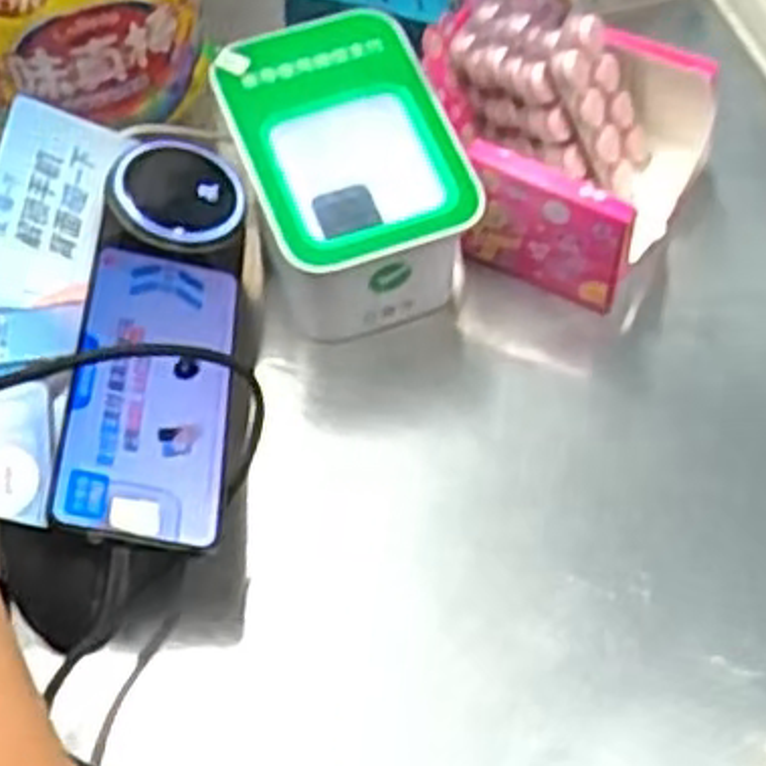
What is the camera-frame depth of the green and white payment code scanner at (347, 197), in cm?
63.0
